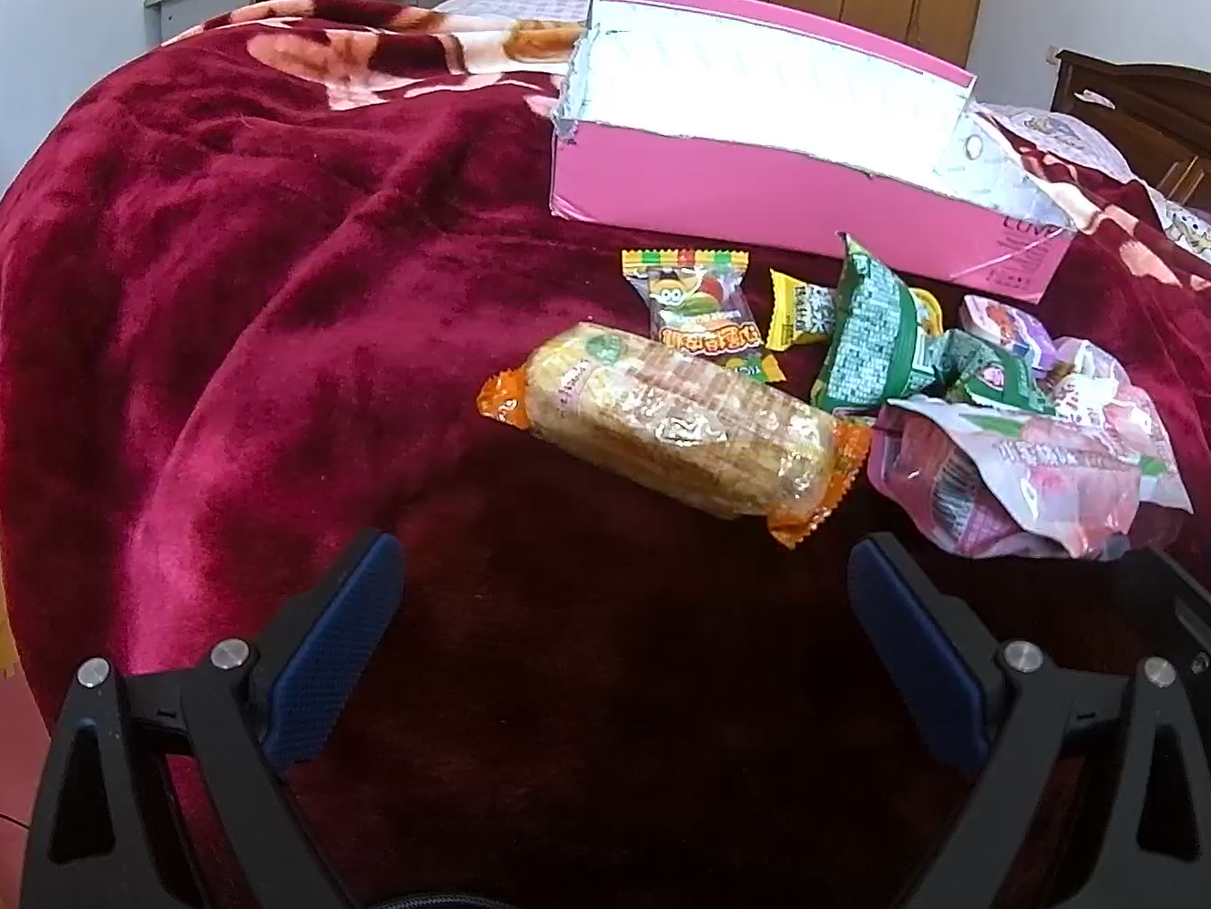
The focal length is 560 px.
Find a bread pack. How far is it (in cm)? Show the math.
Pixel: (679, 434)
Endpoints: (527, 360), (842, 493)
Size in pixels = √((842 - 527)² + (493 - 360)²) = 342 px
True size ≈ 9.6 cm
Depth = focal length × true size / size in pixels = 560 × 9.6 / 342 = 15.7 cm
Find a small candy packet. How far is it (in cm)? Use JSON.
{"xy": [692, 311], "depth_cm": 19.9}
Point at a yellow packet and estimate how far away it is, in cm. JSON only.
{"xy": [799, 320], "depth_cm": 21.4}
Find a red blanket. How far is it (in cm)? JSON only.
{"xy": [237, 265], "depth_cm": 18.2}
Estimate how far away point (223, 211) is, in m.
0.189
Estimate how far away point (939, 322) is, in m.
0.222
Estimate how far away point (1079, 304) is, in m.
0.260
